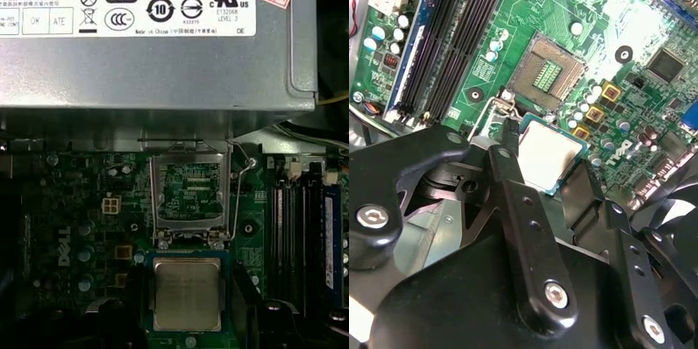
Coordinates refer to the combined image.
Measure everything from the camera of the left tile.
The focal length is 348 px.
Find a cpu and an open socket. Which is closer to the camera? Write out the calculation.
Cpu: pixel (188, 291), depth: about 15.3 cm
Open socket: pixel (190, 186), depth: about 23.1 cm
Comparison: 15.3 < 23.1
Closer: cpu
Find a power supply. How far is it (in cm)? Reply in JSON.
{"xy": [99, 16], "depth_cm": 9.2}
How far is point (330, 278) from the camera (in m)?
0.203
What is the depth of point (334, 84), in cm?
24.3
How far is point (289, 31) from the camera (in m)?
0.091
